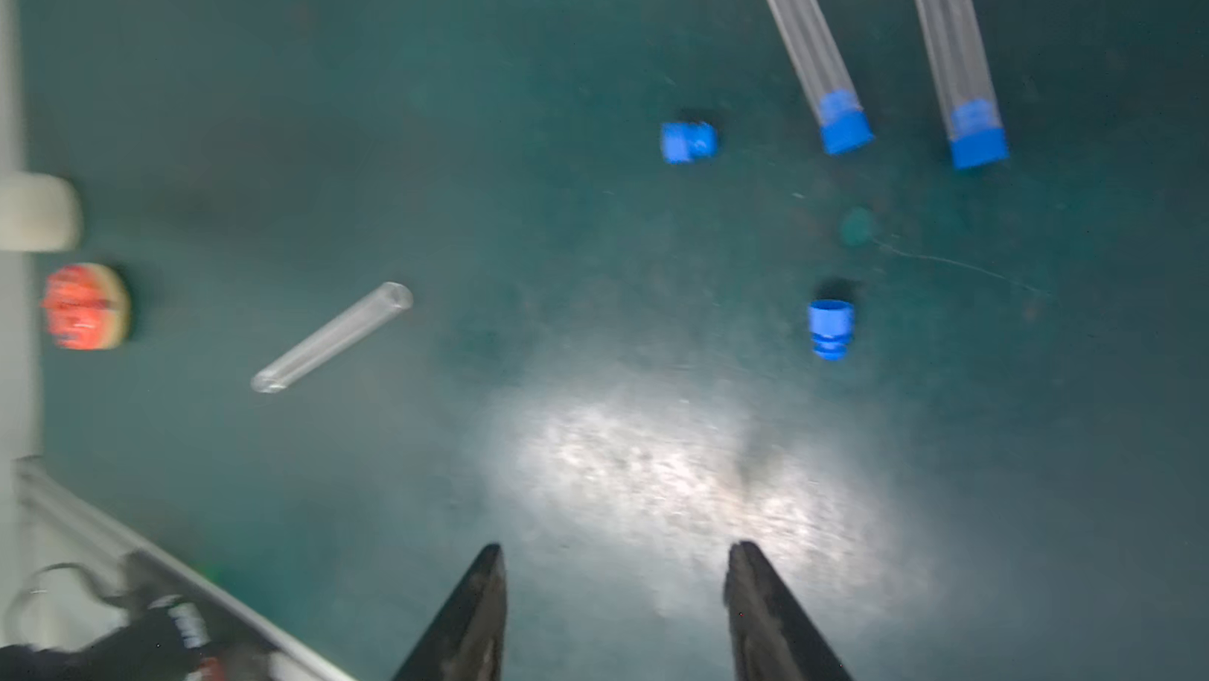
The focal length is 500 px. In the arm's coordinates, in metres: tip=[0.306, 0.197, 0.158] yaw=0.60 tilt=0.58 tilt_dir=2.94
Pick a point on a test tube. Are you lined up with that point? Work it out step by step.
Test tube: pixel (799, 17)
Spot straight below the gripper: (746, 395)
Error right in the image: about 0.018 m
Error up in the image: about 0.149 m
Image right, in the arm's axes = (cos(yaw), sin(yaw)) = (cos(0.60), sin(0.60)) = (0.825, 0.565)
Image up, in the arm's axes = (-sin(yaw), cos(yaw)) = (-0.565, 0.825)
Move = error right * image right + error up * image up = 0.018 * (0.825, 0.565) + 0.149 * (-0.565, 0.825) = (-0.069, 0.133) m
Target = tip + move = (0.306, 0.197) + (-0.069, 0.133) = (0.237, 0.330) m
Distance to move = sqrt((-0.069)^2 + 0.133^2) = 0.150 m
Lined up (within 0.02 m)? 0.150 >= 0.02, so no
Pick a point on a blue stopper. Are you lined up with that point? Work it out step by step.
Blue stopper: pixel (828, 312)
Spot straight below the gripper: (746, 395)
Error right in the image: about 0.033 m
Error up in the image: about 0.038 m
Image right, in the arm's axes = (cos(yaw), sin(yaw)) = (cos(0.60), sin(0.60)) = (0.825, 0.565)
Image up, in the arm's axes = (-sin(yaw), cos(yaw)) = (-0.565, 0.825)
Move = error right * image right + error up * image up = 0.033 * (0.825, 0.565) + 0.038 * (-0.565, 0.825) = (0.006, 0.050) m
Target = tip + move = (0.306, 0.197) + (0.006, 0.050) = (0.312, 0.247) m
Distance to move = sqrt(0.006^2 + 0.050^2) = 0.050 m
Lined up (within 0.02 m)? 0.050 >= 0.02, so no
